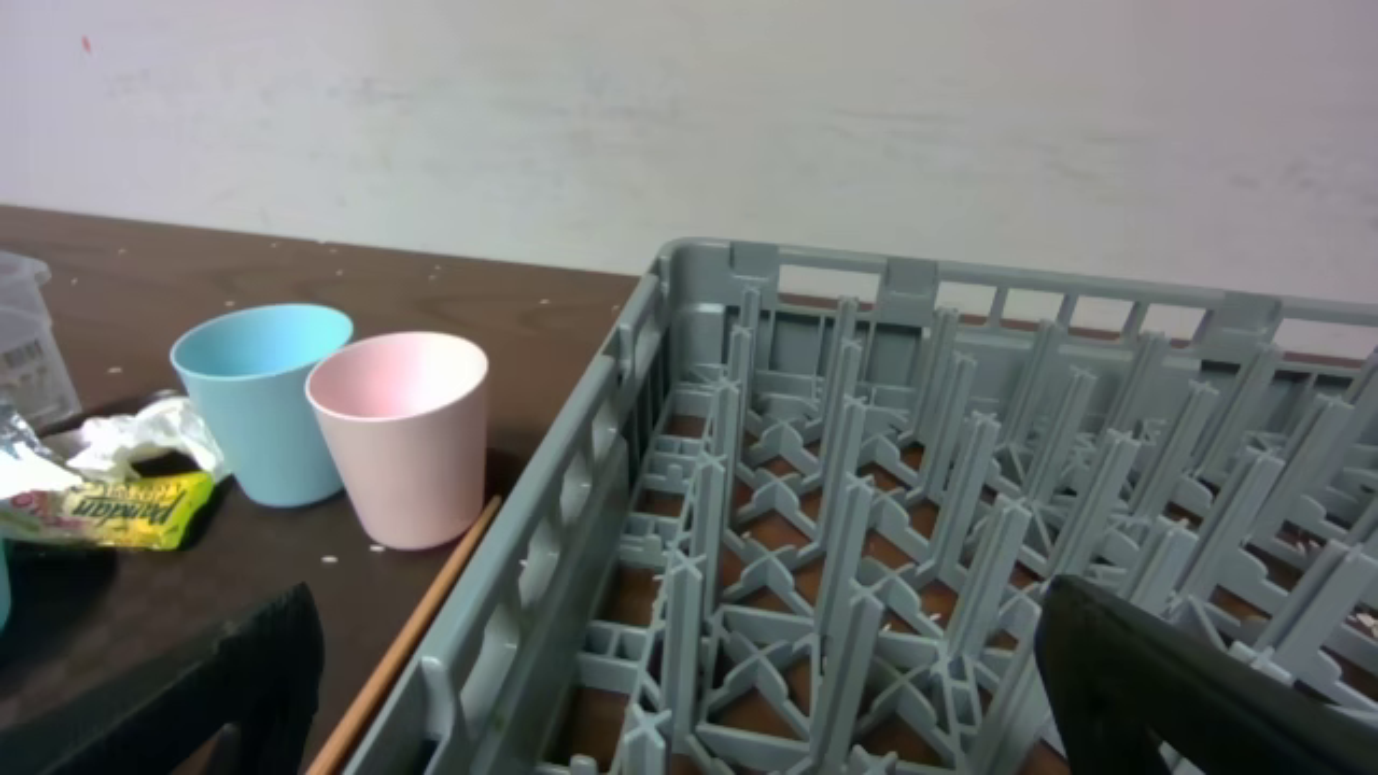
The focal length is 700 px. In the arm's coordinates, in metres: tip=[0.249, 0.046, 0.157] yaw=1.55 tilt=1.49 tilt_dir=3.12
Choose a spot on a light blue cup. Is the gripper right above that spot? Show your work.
Light blue cup: pixel (246, 356)
Going straight down, the gripper lands: below the image
Error right in the image ≈ -0.219 m
Error up in the image ≈ 0.241 m
Image right, in the arm's axes = (cos(yaw), sin(yaw)) = (cos(1.55), sin(1.55)) = (0.021, 1.000)
Image up, in the arm's axes = (-sin(yaw), cos(yaw)) = (-1.000, 0.021)
Move = error right × image right + error up × image up = -0.219 × (0.021, 1.000) + 0.241 × (-1.000, 0.021) = (-0.246, -0.214) m
Target = tip + move = (0.249, 0.046) + (-0.246, -0.214) = (0.003, -0.168) m
Distance to move = √((-0.246)² + (-0.214)²) = 0.326 m
Lined up (within 0.02 m)? 0.326 ≥ 0.02, so no
